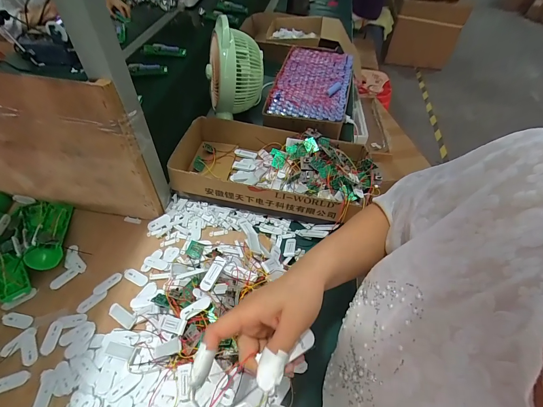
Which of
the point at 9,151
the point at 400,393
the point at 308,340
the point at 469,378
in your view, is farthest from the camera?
the point at 9,151

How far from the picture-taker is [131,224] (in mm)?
586

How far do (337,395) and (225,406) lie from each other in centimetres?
16.6

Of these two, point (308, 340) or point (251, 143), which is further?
point (251, 143)

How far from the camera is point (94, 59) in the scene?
13.61 inches

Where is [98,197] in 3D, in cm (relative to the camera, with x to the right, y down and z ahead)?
(-32.9, -1.1, 55.6)

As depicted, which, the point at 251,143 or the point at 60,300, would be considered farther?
the point at 251,143

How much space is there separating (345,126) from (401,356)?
0.68 meters

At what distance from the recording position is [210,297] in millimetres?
442

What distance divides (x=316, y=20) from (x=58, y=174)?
0.78m

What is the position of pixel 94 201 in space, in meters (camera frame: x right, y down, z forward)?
(-0.343, -0.004, 0.567)

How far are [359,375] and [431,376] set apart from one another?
78mm

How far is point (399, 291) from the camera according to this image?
287 mm

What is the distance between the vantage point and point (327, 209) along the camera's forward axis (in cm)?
57.1

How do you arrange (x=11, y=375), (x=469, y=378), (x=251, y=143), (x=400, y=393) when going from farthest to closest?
(x=251, y=143) → (x=11, y=375) → (x=400, y=393) → (x=469, y=378)

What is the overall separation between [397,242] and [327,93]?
1.752ft

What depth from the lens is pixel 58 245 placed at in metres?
0.51

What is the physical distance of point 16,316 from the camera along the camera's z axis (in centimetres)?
46.8

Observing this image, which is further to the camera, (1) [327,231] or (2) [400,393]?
(1) [327,231]

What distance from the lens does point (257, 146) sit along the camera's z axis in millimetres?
722

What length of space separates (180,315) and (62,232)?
0.29 metres

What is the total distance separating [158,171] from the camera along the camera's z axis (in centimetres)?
54.0

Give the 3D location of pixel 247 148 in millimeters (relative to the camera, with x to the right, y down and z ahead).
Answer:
(-60, -139, 739)
